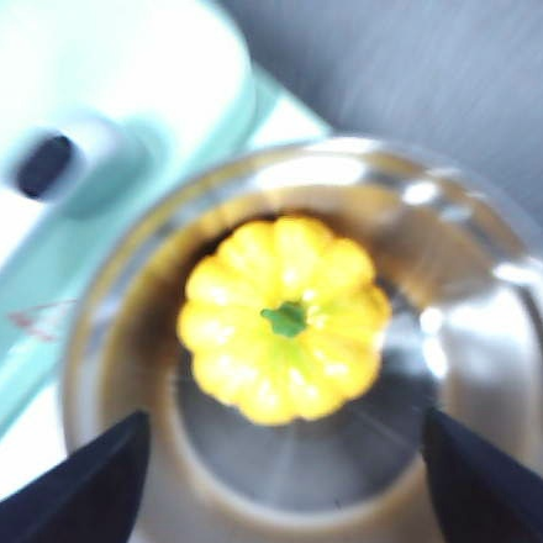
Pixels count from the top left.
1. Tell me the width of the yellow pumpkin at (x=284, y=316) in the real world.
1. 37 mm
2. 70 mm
2
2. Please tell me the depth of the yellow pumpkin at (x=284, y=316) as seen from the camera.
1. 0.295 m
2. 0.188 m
2
